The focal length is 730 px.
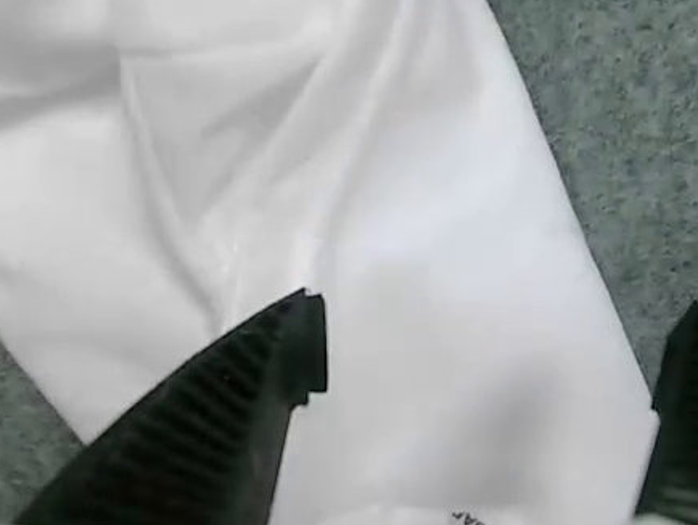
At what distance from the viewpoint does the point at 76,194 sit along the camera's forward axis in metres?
0.16

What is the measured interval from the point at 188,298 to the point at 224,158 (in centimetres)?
3.2

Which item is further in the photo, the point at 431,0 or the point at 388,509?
the point at 388,509

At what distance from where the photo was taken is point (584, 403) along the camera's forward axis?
17.9 cm

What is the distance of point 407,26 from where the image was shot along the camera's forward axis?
147 mm

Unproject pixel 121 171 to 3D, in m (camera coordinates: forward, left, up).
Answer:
(0.157, 0.049, 0.019)

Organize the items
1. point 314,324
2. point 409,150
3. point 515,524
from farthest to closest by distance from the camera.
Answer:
point 515,524, point 409,150, point 314,324

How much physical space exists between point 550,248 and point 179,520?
11.0 centimetres

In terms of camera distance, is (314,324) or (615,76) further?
(615,76)

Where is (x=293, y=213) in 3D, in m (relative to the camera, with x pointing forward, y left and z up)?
(0.152, 0.012, 0.010)

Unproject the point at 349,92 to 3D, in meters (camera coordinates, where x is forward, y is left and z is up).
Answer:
(0.147, 0.000, 0.035)

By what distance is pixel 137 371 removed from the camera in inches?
6.60

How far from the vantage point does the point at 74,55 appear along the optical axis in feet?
0.48

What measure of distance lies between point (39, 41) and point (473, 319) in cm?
11.0

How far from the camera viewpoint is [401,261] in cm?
16.2

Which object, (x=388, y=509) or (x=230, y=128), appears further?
(x=388, y=509)

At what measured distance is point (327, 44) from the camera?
145 mm

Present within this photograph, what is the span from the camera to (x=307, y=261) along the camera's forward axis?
15.4 centimetres

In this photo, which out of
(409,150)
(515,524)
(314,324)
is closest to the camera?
(314,324)

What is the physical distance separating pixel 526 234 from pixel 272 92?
6.6 centimetres

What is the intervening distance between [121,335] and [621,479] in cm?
12.6

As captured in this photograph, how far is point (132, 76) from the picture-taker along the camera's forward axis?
14.9 cm
